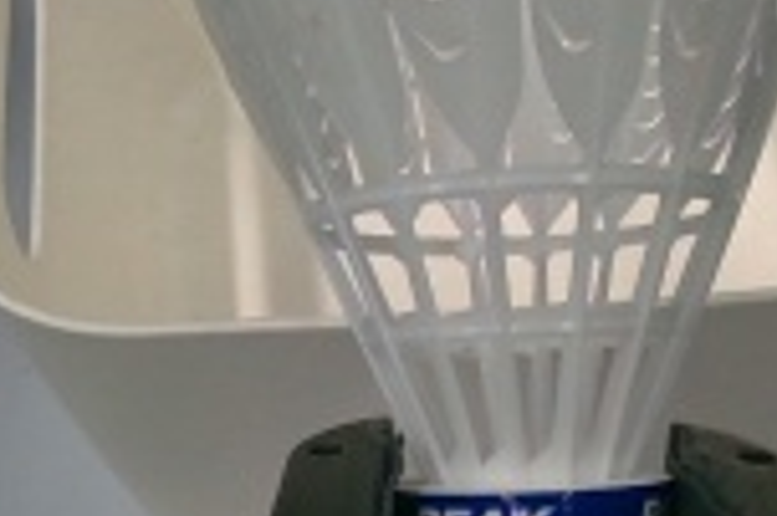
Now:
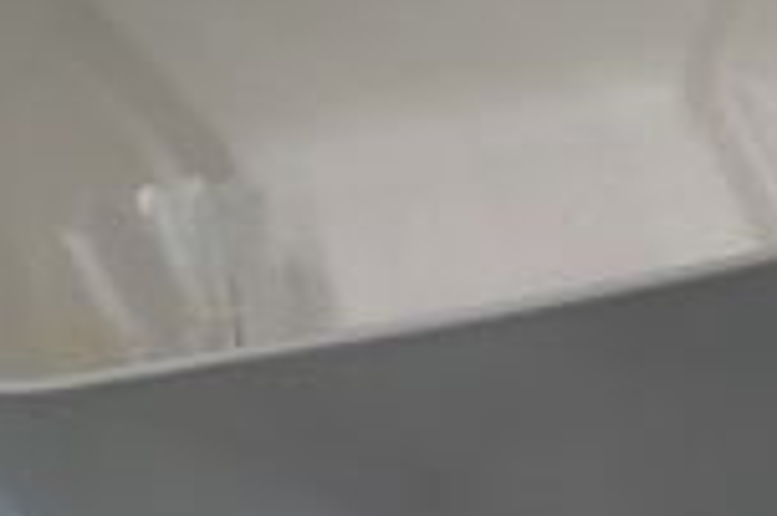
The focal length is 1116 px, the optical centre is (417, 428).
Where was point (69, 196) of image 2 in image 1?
[138, 91]
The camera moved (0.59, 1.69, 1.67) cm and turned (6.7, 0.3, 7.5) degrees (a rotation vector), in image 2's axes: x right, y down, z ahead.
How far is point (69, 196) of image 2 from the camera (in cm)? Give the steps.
In image 1: (138, 91)
Lens distortion: small
Without the rotation = (138, 91) rotated by (-6.7, -0.3, -7.5) degrees = (107, 267)
Disparity in y = 267 - 196 = 71 px
Pixels from centre = 267 - 428 = -161 px
Depth = (focal length · move down - pixels from centre · move ahead) / disparity = (1116 · 1.69 - (-161) · 1.67) / 71 = (1886.04 - (-268.87)) / 71 = 2154.91 / 71 = 30.4 cm
